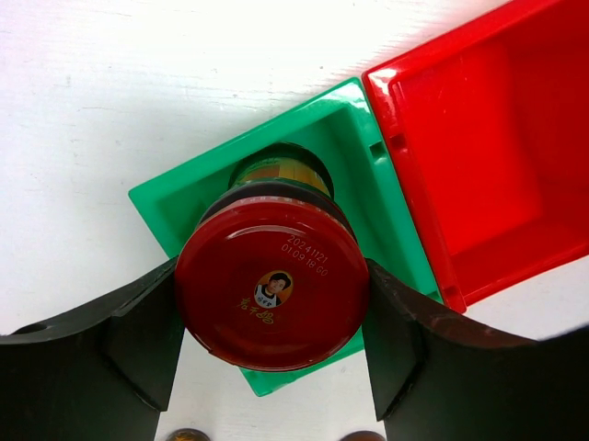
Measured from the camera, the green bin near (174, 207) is 7 inches away.
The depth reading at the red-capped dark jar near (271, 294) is 5 inches.
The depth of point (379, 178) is 7 inches.
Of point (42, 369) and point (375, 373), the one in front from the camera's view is point (42, 369).
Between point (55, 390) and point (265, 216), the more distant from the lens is point (265, 216).
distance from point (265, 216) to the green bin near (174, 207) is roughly 3 inches
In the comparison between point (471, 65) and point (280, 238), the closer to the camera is point (280, 238).
